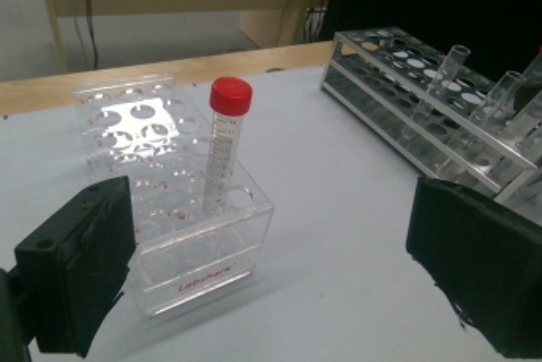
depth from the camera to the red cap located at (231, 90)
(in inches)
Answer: 6.7 inches
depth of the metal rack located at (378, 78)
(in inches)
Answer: 15.4 inches
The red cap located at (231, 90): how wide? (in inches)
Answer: 0.8 inches
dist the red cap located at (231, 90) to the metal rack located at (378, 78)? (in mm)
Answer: 286 millimeters
